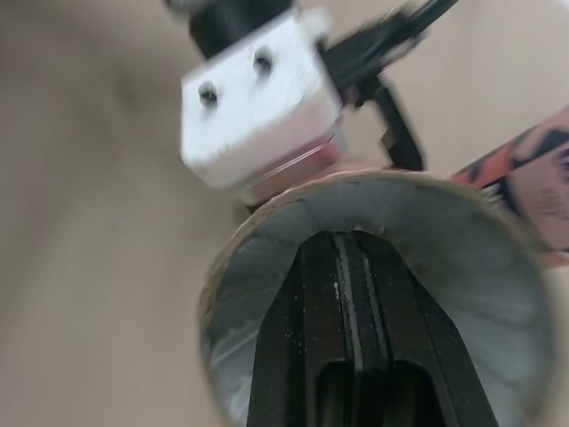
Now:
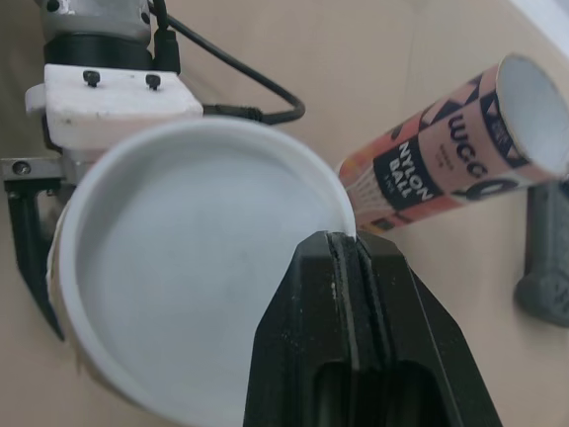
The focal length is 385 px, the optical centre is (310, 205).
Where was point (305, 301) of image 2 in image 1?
on the gripper
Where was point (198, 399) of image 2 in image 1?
out of view
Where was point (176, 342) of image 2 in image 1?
out of view
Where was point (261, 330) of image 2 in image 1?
on the gripper
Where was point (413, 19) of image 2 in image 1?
[467, 35]
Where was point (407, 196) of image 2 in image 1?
hidden
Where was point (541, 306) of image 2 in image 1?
out of view
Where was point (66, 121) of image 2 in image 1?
moved
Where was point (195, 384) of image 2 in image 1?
out of view
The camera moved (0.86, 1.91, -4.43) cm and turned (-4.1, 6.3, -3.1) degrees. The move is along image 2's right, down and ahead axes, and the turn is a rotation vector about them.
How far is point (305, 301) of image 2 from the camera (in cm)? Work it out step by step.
Match in image 1: it moves with the camera, so can't triangulate
Depth ≈ 6.4 cm
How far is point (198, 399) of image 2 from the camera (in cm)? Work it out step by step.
Match in image 1: out of view, so can't triangulate
Depth ≈ 8.6 cm
